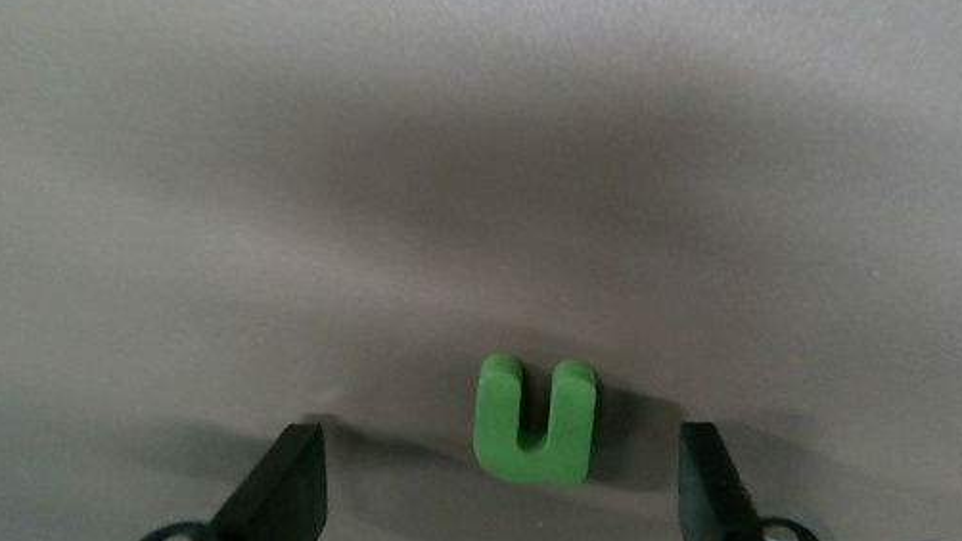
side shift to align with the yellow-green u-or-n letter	Right by 0.6 cm.
